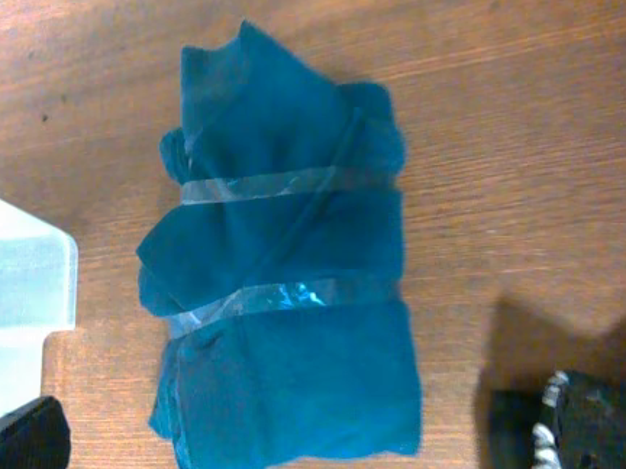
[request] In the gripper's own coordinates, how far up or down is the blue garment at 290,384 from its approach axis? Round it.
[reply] Down 0.07 m.
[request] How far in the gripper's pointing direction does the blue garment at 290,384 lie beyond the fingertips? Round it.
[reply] 0.09 m.
